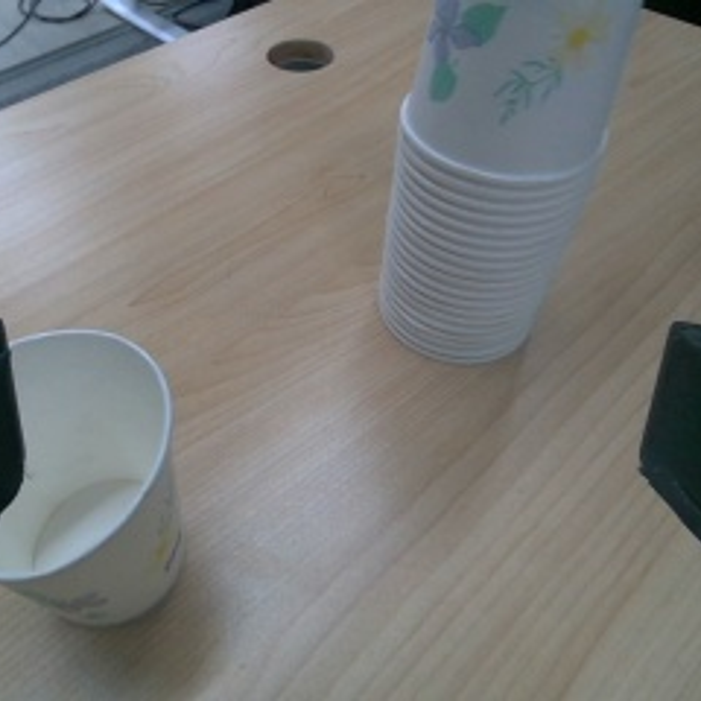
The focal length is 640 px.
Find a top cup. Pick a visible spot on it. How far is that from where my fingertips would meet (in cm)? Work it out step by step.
Where the fingertips would meet: at (348, 362), depth ≈ 11.2 cm
Top cup: at (521, 56), depth ≈ 18.0 cm
Forward = object depth - fingertip depth = 18.0 - 11.2 = 6.8 cm
Right of the fingertips ≈ 5.6 cm
Down from the fingertips ≈ -8.6 cm
Distance = √(forward² + right² + down²) = √(6.8² + 5.6² + (-8.6)²) = 12.3 cm
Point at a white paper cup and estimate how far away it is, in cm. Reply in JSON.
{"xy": [74, 562], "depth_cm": 14.7}
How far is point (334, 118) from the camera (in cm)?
40.6
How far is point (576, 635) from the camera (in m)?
0.21
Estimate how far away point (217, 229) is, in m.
0.34
